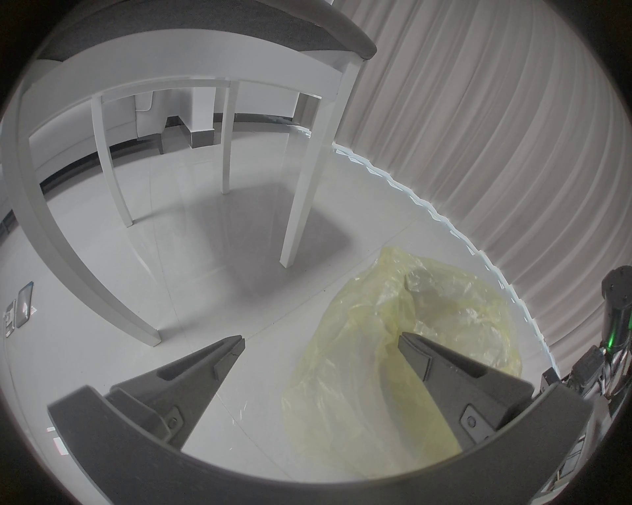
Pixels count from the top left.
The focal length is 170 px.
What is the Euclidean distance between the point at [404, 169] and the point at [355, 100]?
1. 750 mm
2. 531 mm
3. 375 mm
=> 1
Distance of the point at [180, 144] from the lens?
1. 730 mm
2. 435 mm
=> 1
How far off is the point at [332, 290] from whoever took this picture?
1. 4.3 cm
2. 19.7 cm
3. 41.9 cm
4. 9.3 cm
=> 3
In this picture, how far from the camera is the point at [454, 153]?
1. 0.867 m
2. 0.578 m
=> 1
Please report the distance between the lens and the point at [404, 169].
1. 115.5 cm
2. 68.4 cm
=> 1
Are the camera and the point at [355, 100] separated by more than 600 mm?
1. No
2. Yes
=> 2
